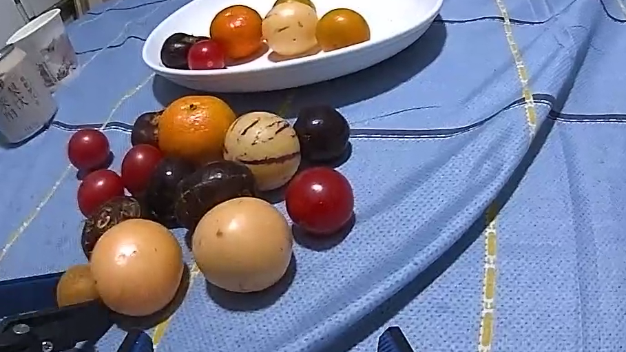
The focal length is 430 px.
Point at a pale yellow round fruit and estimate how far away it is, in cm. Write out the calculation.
Pixel: (243, 240)
Edges: (192, 244), (292, 244)
Size in the image = 292 - 192 = 100 px
Real size ≈ 3.9 cm
Distance = focal length × real size / size in the image = 430 × 3.9 / 100 = 16.8 cm
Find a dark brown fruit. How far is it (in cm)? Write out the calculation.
Pixel: (220, 182)
Edges: (174, 209), (249, 170)
Size in the image = √((249 - 174)² + (209 - 170)²) = 85 px
Real size ≈ 3.8 cm
Distance = focal length × real size / size in the image = 430 × 3.8 / 85 = 19.2 cm
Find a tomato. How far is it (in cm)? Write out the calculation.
Pixel: (319, 194)
Edges: (311, 168), (328, 234)
Size in the image = √((328 - 311)² + (234 - 168)²) = 68 px
Real size ≈ 3.0 cm
Distance = focal length × real size / size in the image = 430 × 3.0 / 68 = 19.0 cm
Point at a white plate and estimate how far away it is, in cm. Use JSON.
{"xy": [400, 1], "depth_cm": 32.4}
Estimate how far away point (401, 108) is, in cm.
24.2
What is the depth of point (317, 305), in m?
0.17
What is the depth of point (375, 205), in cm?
19.4
